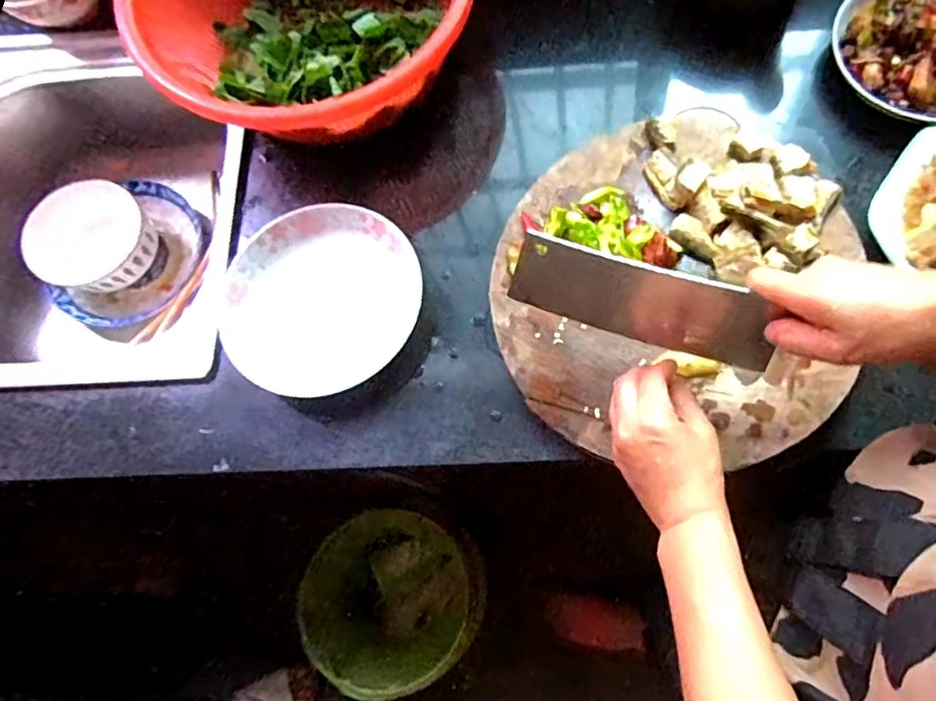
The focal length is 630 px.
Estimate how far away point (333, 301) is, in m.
0.54
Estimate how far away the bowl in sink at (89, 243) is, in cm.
73.3
